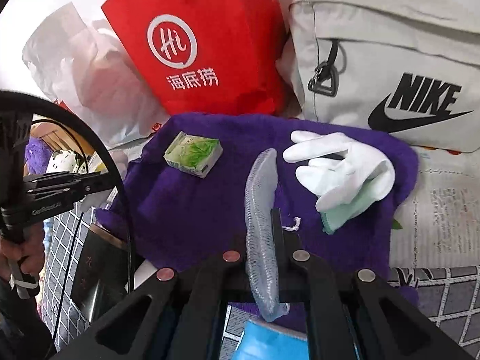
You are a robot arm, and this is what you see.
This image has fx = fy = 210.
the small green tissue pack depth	26.6 cm
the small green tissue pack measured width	5.4 cm
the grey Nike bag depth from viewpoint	15.9 cm
